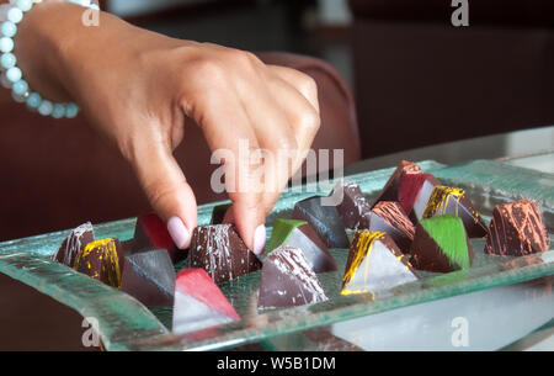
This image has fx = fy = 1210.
**Question:** How wide is the pyramid-shaped chocolate @ [374, 264], so I know how far to open the claw in meters? Digits only.
**Answer:** 0.023

**Question:** How far are the pyramid-shaped chocolate @ [374, 264] and the green chocolate @ [449, 238] from each other in meters? Digits only.
**Answer:** 0.035

**Question:** Check whether the width of the brown chocolate piece @ [220, 253] is under 0.013m. Write 1 for yes and 0 for no.
**Answer:** 0

**Question:** what is distance of the green chocolate @ [449, 238] to the camera
Give it in meters. Digits only.
**Answer:** 0.457

**Question:** What is the depth value of the pyramid-shaped chocolate @ [374, 264] in meters? Digits only.
**Answer:** 0.442

